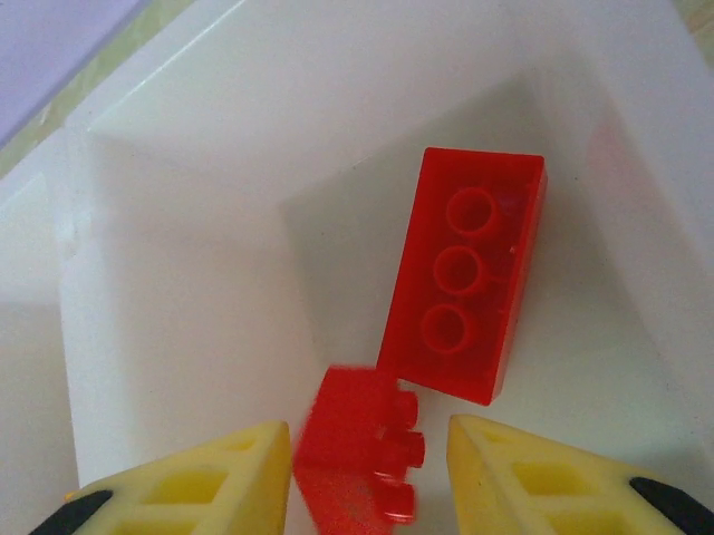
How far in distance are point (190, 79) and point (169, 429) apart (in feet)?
0.26

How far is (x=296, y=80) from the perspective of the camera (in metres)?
0.11

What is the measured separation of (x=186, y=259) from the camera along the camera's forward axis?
0.385 feet

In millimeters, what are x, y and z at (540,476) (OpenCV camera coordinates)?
(30, 34, 71)

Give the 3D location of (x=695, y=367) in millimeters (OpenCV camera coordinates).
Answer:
(77, 23, 99)

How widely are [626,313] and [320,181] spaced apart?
110 mm

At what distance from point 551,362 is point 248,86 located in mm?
110

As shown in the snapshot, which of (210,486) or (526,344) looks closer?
(210,486)

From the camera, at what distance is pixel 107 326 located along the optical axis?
0.10 metres

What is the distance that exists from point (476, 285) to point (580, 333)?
36 millimetres

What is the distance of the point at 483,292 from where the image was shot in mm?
112

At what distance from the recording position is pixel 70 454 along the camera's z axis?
0.18 metres

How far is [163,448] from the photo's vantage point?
92 mm

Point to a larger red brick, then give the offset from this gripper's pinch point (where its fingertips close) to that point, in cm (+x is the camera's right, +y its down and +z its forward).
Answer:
[463, 273], offset (2.6, -3.5, 2.2)

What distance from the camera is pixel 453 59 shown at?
0.12 meters

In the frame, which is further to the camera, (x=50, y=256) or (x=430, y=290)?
(x=50, y=256)

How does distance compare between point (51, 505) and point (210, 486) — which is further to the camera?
point (51, 505)

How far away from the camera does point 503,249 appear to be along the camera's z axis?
0.11 metres

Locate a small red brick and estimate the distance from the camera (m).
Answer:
(357, 446), 0.092 m
